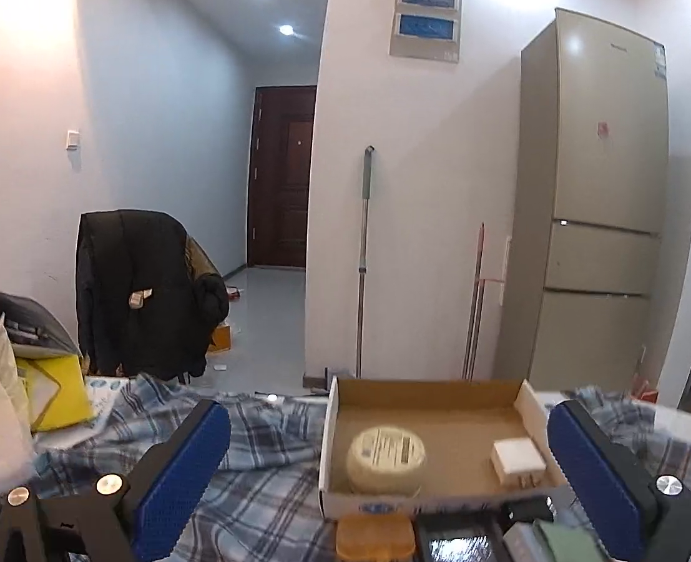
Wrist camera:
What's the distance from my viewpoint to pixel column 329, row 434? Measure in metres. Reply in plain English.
Along the camera's viewing axis, pixel column 329, row 434 is 0.349m out.
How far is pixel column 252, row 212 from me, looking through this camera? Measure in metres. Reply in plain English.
The distance from the camera to pixel column 252, row 212 is 4.407m.
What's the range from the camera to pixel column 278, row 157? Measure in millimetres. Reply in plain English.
The estimated depth of pixel column 278, row 157 from the camera is 4234mm.
